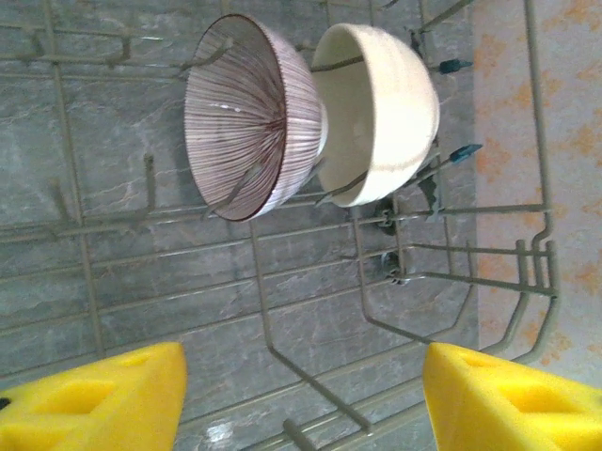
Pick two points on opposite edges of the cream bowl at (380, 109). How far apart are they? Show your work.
Real size ≈ 10.0 cm
Edges: (371, 26), (382, 198)
Size in the image = √((382 - 371)² + (198 - 26)²) = 172 px
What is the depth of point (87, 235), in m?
0.253
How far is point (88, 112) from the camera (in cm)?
25.6
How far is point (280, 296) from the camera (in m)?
0.315
